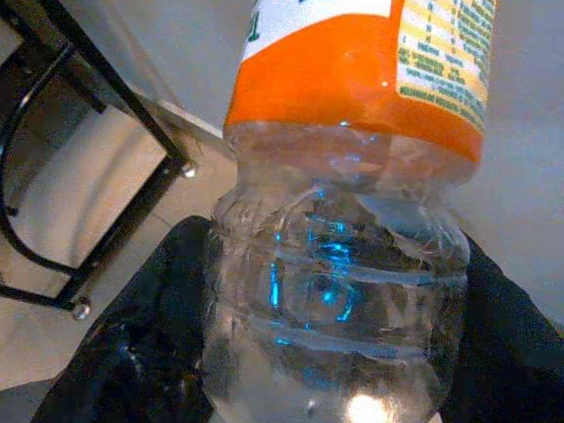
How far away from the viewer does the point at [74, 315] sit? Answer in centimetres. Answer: Its depth is about 74.4 centimetres.
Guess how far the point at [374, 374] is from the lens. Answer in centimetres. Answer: Depth: 6.5 centimetres.
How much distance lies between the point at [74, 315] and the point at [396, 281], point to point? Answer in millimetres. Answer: About 810 millimetres.
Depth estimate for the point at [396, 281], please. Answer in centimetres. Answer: Roughly 6.5 centimetres from the viewpoint.
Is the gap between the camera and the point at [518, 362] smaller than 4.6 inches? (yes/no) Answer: yes
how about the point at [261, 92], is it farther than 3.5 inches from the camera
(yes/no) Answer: no
